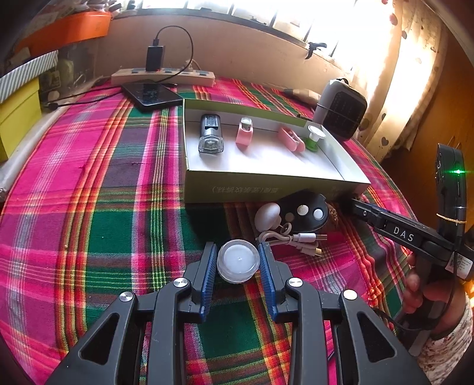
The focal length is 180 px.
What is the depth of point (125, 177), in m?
0.146
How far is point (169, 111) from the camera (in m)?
0.240
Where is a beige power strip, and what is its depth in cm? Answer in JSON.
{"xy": [193, 78], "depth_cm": 33.9}
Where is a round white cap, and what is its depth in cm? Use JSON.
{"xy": [237, 258], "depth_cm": 11.4}
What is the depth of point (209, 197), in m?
0.148
